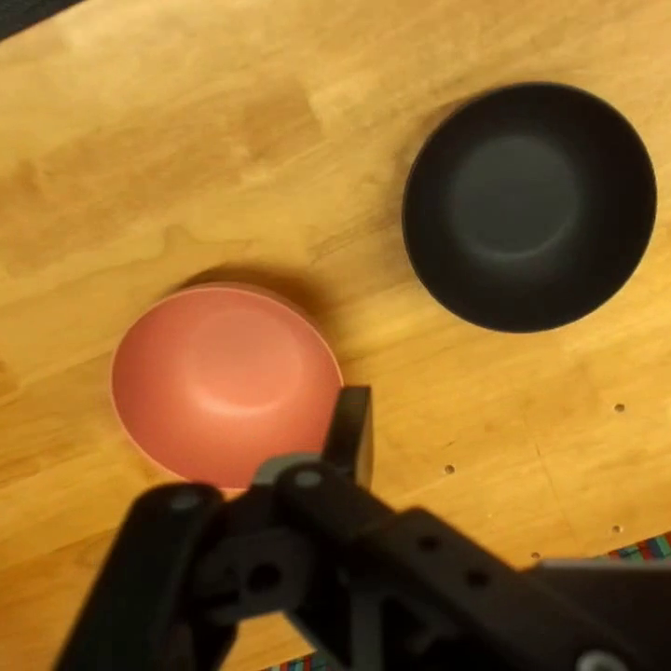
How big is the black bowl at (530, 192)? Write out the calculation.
Actual size ≈ 17.6 cm
Edge pixels: (437, 299), (621, 115)
Size in pixels = √((621 − 437)² + (299 − 115)²) = 260 px
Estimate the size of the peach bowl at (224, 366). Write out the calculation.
Actual size ≈ 16.8 cm
Edge pixels: (126, 432), (321, 334)
Size in pixels = √((321 − 126)² + (432 − 334)²) = 218 px
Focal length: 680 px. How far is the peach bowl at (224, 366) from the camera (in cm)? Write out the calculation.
Depth = focal length × actual size ÷ size in pixels = 680 × 16.8 ÷ 218 = 52.4 cm
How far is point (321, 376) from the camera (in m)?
0.553
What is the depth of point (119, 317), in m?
0.555
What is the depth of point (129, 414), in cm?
52.8
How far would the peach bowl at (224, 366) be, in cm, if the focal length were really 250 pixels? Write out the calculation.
Depth = focal length × actual size ÷ size in pixels = 250 × 16.8 ÷ 218 = 19.3 cm
